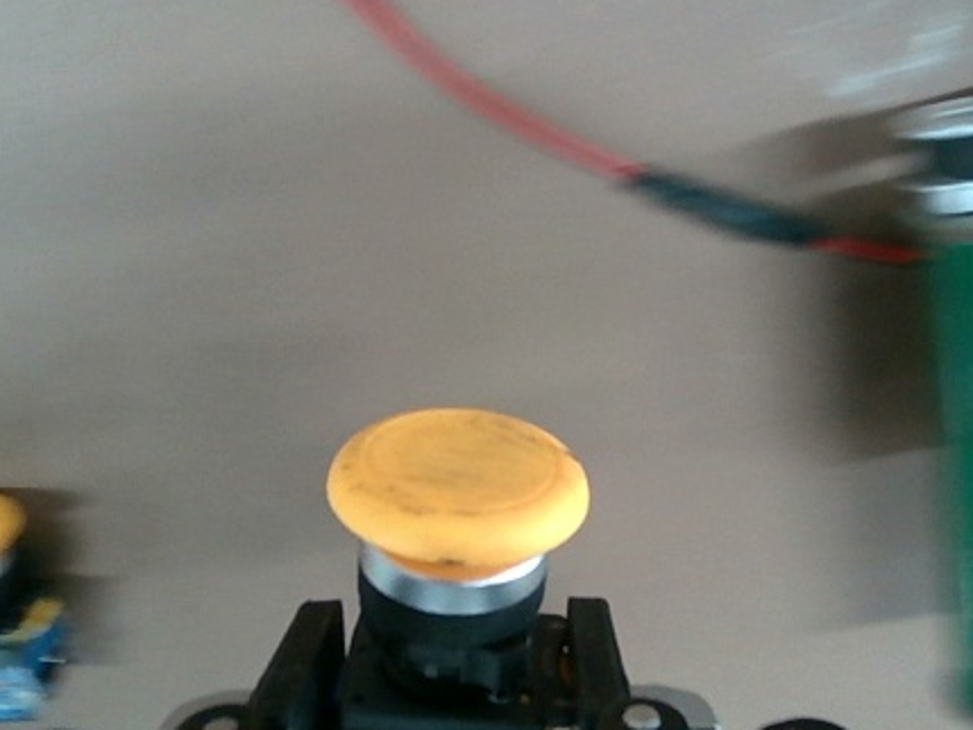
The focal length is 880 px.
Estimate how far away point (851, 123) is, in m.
0.25
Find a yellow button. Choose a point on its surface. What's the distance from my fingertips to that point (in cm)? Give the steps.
Where the fingertips would meet: pixel (455, 648), depth ≈ 16.4 cm
Yellow button: pixel (466, 493), depth ≈ 12.6 cm
Forward = object depth - fingertip depth = 12.6 - 16.4 = -3.8 cm
Right of the fingertips ≈ 0.4 cm
Down from the fingertips ≈ -3.7 cm
Straight-line distance = √(forward² + right² + down²) = √((-3.8)² + 0.4² + (-3.7)²) = 5.3 cm
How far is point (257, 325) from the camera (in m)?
0.28
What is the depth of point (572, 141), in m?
0.26
